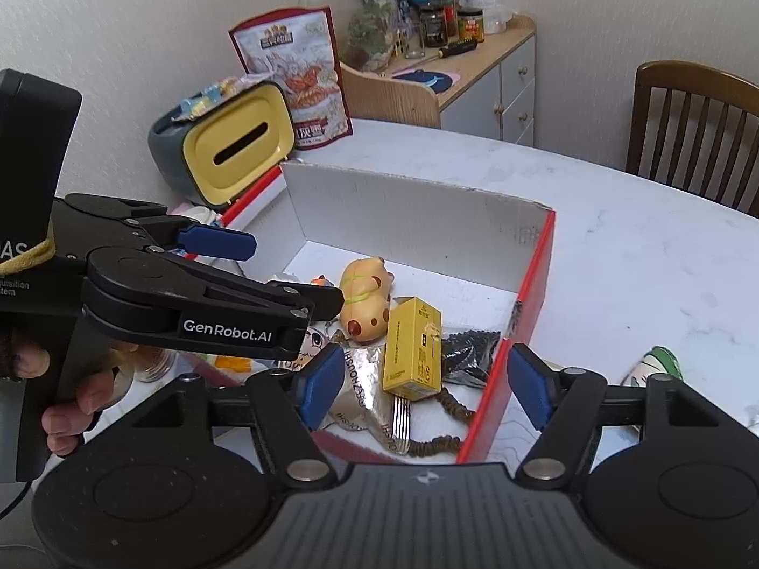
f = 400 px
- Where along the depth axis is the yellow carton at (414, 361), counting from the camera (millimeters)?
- About 275 mm.
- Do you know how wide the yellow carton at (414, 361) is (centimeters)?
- About 4.1 cm.
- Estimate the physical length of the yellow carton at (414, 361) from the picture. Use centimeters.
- About 7.8 cm.
